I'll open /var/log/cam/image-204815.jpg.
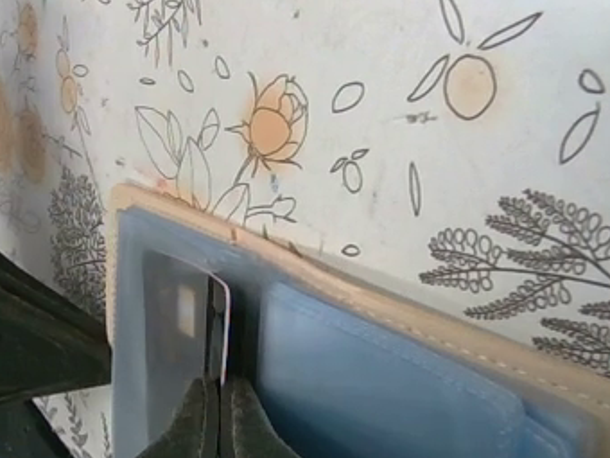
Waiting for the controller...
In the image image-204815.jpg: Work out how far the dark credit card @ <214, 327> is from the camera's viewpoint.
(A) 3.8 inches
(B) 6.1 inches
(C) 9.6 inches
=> B
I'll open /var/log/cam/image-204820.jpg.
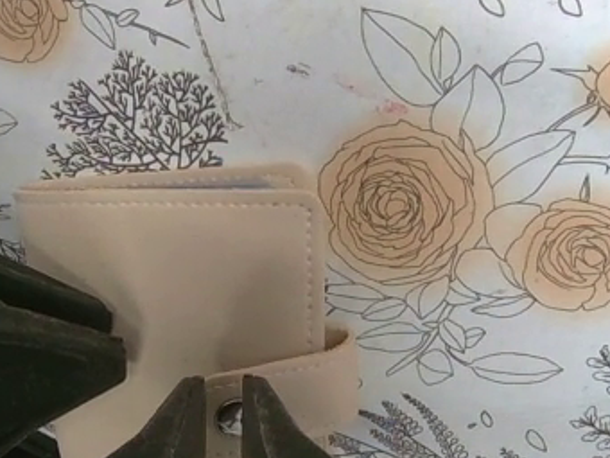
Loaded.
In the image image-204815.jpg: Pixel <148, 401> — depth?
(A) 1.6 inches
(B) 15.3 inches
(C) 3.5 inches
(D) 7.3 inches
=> D
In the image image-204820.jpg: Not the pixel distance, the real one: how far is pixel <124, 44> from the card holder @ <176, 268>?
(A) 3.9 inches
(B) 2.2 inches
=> B
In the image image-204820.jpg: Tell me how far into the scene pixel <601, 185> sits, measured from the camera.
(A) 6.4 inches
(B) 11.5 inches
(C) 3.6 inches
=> A
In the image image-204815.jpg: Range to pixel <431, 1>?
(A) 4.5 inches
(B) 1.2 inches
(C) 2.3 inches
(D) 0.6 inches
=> A
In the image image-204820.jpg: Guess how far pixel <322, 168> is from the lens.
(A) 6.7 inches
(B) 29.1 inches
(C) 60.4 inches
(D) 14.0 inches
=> A
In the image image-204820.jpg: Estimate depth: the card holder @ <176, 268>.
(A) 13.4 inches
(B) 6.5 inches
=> B
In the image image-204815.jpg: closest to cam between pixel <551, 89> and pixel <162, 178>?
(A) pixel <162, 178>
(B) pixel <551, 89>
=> B
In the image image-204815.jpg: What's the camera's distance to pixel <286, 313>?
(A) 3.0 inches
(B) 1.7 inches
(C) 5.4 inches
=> C
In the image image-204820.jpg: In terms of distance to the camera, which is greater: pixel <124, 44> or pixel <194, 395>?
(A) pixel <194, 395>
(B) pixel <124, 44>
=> B
